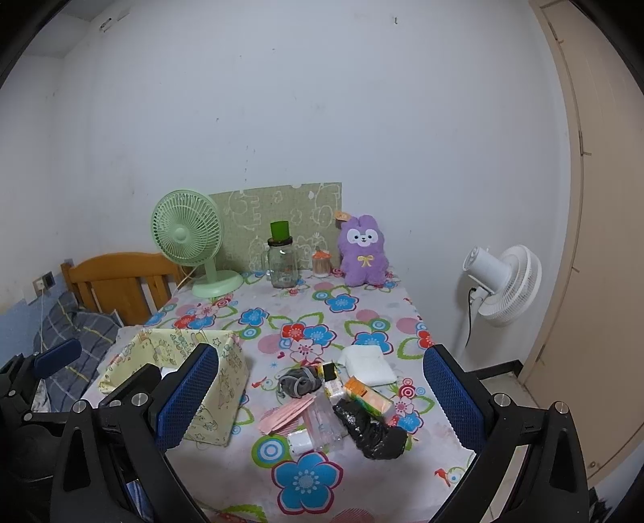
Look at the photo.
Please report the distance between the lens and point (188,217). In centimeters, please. ~54.1 cm
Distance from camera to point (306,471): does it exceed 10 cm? yes
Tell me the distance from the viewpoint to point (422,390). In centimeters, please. ~33.5 cm
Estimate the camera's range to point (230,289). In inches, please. ~27.9 in
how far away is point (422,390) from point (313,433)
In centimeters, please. ~18.3 cm
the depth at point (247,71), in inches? ~22.2 in
